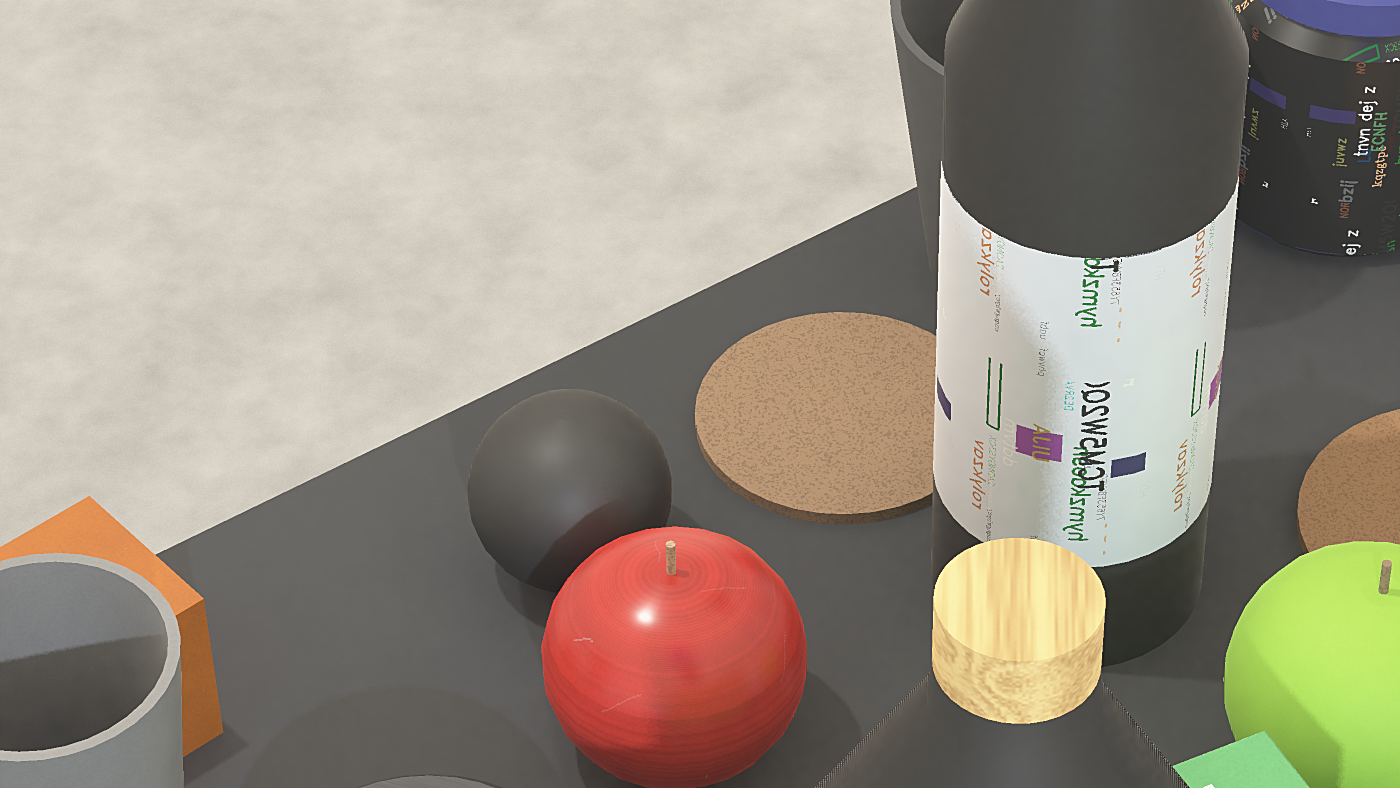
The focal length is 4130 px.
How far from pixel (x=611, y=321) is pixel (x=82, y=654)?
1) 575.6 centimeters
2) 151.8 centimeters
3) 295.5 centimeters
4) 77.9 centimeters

2) 151.8 centimeters

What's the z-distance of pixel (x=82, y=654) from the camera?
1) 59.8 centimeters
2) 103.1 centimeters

2) 103.1 centimeters

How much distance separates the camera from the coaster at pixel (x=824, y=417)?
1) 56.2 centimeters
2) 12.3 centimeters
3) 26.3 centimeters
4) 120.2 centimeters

4) 120.2 centimeters

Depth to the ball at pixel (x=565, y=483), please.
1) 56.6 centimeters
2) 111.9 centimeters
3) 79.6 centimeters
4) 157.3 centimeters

2) 111.9 centimeters

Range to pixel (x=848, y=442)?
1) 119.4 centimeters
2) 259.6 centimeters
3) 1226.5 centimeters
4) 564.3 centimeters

1) 119.4 centimeters

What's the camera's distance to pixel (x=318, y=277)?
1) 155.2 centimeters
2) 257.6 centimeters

2) 257.6 centimeters

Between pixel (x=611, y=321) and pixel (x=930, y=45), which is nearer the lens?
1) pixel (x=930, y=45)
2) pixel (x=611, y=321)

1) pixel (x=930, y=45)

